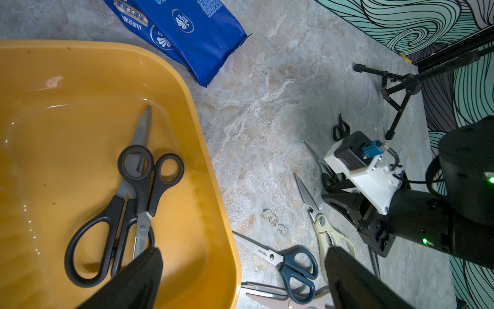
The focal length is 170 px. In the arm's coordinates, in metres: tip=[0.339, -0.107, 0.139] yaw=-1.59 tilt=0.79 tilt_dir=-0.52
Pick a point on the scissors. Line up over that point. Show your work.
Scissors: at (290, 271)
Spot straight below the gripper: (197, 223)
Error right in the image ≈ 0.136 m
Error up in the image ≈ -0.071 m
Image right, in the arm's axes = (cos(yaw), sin(yaw)) = (cos(-1.59), sin(-1.59)) = (-0.019, -1.000)
Image up, in the arm's axes = (-sin(yaw), cos(yaw)) = (1.000, -0.019)
Move = error right · image right + error up · image up = 0.136 · (-0.019, -1.000) + (-0.071) · (1.000, -0.019) = (-0.074, -0.135) m
New position = tip + move = (0.339, -0.107) + (-0.074, -0.135) = (0.265, -0.242) m
Distance to move = √((-0.074)² + (-0.135)²) = 0.154 m
Already lined up (within 0.02 m)? 0.154 ≥ 0.02, so no
